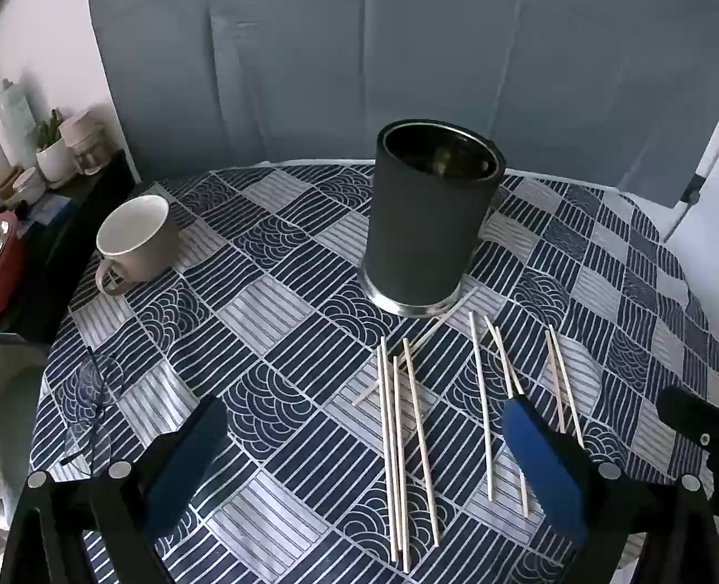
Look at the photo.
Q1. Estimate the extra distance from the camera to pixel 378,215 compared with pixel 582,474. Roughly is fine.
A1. 23 cm

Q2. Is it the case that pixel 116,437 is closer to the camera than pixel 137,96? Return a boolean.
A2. True

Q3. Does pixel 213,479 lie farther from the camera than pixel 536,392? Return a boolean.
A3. False

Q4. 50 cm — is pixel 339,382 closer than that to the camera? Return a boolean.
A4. True

